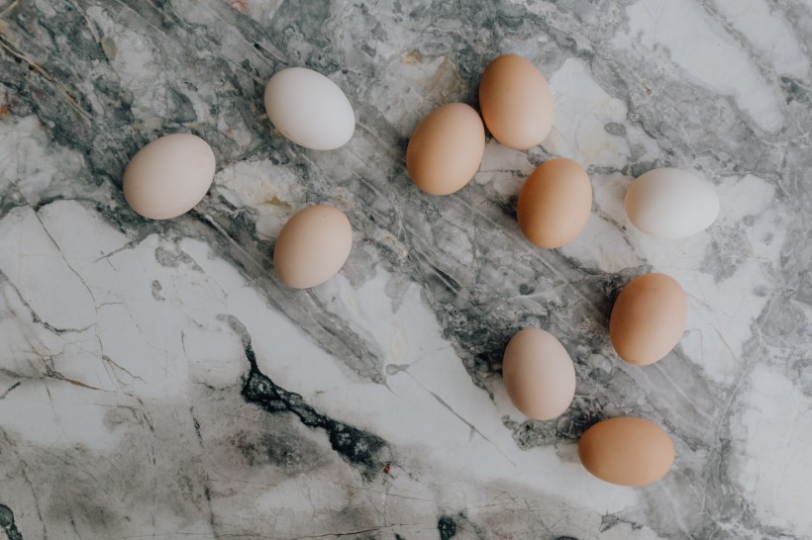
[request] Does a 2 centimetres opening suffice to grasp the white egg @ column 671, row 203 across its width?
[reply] No.
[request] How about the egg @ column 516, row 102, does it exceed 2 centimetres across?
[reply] Yes.
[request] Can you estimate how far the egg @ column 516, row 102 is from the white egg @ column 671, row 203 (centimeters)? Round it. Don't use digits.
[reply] Eleven centimetres.
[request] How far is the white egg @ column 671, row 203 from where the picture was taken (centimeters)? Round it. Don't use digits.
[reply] Fifty-seven centimetres.
